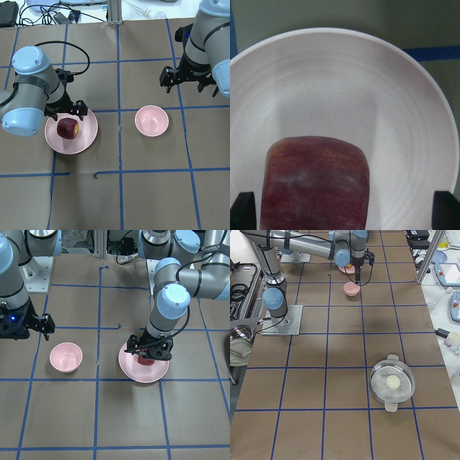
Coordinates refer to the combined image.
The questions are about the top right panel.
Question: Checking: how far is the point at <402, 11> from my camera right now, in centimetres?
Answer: 21.3 centimetres

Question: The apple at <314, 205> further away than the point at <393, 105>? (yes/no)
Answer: no

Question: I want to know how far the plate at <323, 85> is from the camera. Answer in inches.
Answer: 8.4 inches

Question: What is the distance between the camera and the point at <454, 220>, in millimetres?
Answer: 122 millimetres

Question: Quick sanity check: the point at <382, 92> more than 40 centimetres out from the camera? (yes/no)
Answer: no

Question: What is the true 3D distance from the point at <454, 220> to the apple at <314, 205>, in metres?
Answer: 0.070 metres

